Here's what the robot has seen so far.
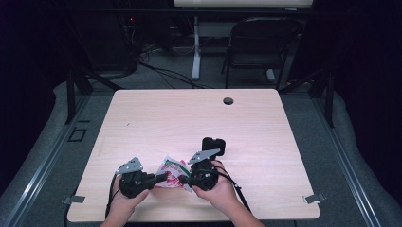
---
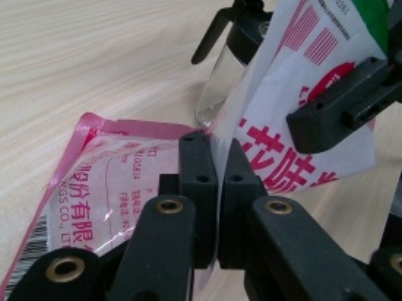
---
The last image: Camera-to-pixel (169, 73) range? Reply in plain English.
Depth: 28.1 cm.
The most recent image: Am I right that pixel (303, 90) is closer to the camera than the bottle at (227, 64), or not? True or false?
true
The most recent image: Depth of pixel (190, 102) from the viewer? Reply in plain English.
26.5 cm.
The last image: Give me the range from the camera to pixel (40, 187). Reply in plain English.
Its depth is about 17.0 cm.
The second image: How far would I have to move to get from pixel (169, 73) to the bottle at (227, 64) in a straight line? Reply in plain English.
Just about 8.5 cm.
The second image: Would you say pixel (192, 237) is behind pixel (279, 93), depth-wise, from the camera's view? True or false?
false
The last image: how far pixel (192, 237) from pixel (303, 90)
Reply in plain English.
Best guess: 9.0 cm.
